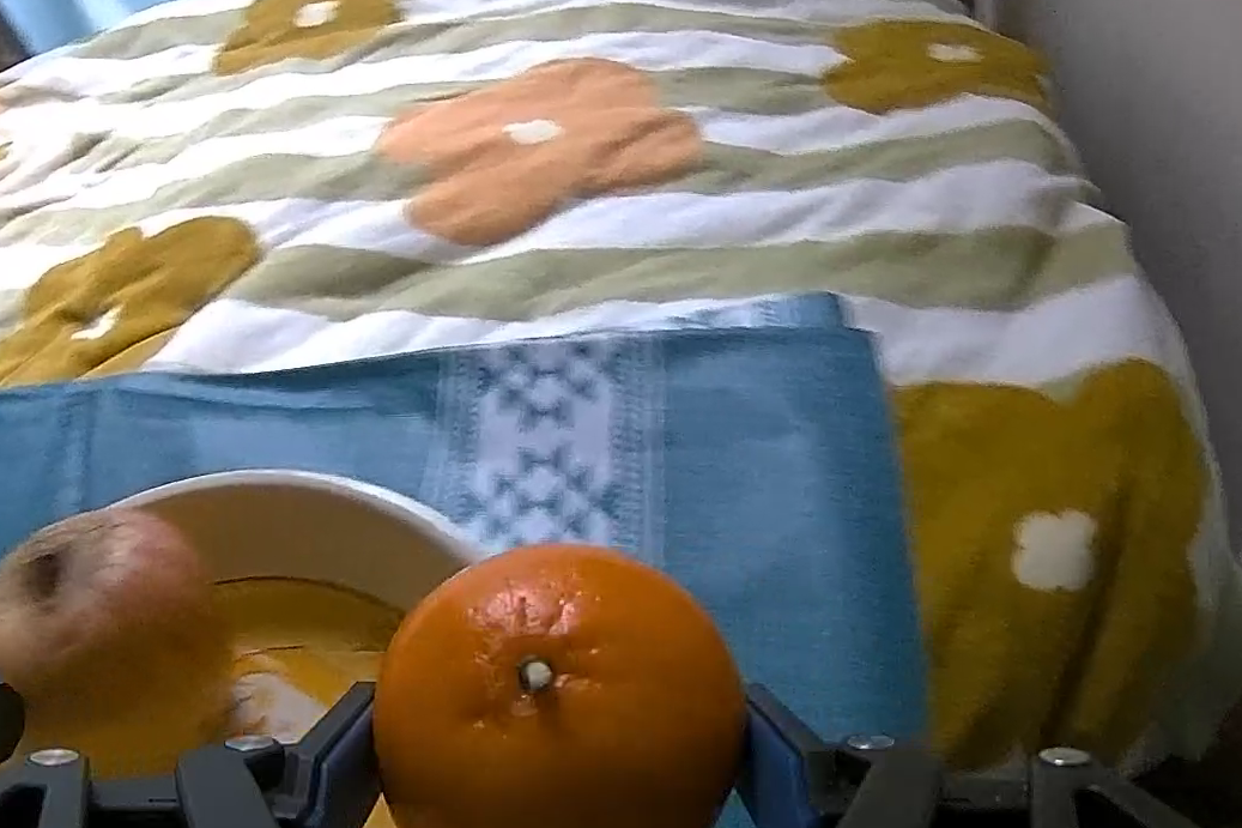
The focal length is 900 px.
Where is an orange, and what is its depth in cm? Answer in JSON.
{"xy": [556, 701], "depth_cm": 11.4}
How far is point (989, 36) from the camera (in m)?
0.769
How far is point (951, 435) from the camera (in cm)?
48.5
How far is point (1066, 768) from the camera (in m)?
0.083
